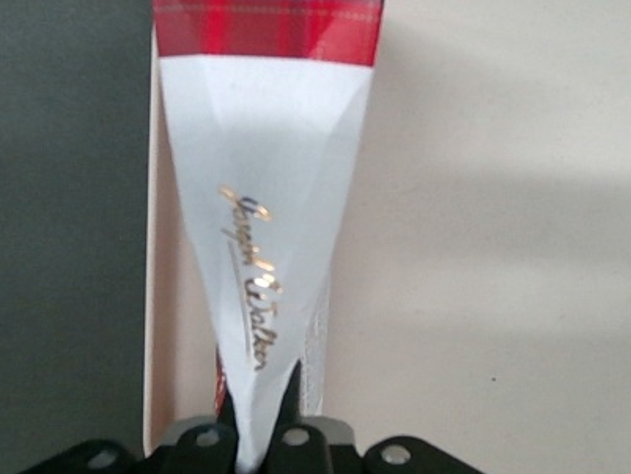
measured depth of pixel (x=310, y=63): 11 cm
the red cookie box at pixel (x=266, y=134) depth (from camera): 12 cm
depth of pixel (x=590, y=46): 21 cm
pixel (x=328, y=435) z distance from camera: 14 cm
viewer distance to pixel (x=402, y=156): 22 cm
